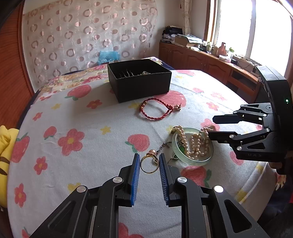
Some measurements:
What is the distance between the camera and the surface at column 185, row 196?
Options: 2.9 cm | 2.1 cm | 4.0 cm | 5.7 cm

5.7 cm

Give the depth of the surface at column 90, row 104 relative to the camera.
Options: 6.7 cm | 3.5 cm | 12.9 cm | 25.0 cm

25.0 cm

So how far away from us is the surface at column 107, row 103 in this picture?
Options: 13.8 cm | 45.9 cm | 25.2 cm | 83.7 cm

25.2 cm

